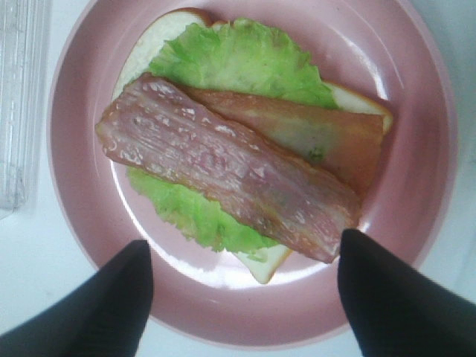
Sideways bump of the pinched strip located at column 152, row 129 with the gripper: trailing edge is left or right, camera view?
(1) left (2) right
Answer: (2) right
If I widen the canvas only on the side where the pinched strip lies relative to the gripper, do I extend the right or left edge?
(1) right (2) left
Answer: (2) left
